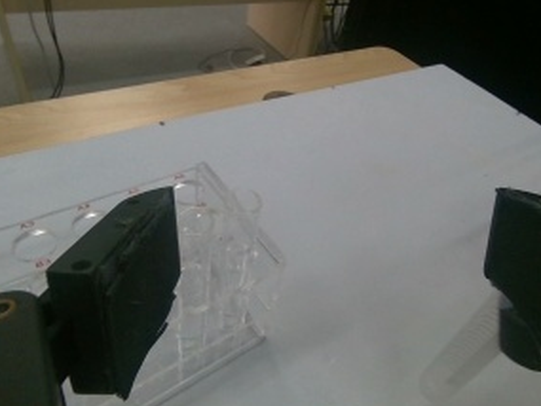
<question>Say which is more distant from the camera: pixel column 154, row 92 or pixel column 477, row 186.
A) pixel column 154, row 92
B) pixel column 477, row 186</question>
<answer>A</answer>
<question>What is the distance between the camera and pixel column 481, row 164?
A) 0.395 m
B) 0.276 m</question>
<answer>A</answer>
<question>If I'm looking through this camera, how far away is pixel column 67, row 78?
A) 1.660 m
B) 2.563 m</question>
<answer>A</answer>
<question>I want to know how far pixel column 420, row 152 is from the camera.
A) 0.396 m
B) 0.242 m</question>
<answer>A</answer>
<question>More than 0.3 m between the camera and pixel column 488, row 190?
A) No
B) Yes</question>
<answer>B</answer>
<question>what depth is pixel column 532, row 188 at
A) 0.179 m
B) 0.085 m
C) 0.378 m
D) 0.798 m</question>
<answer>C</answer>
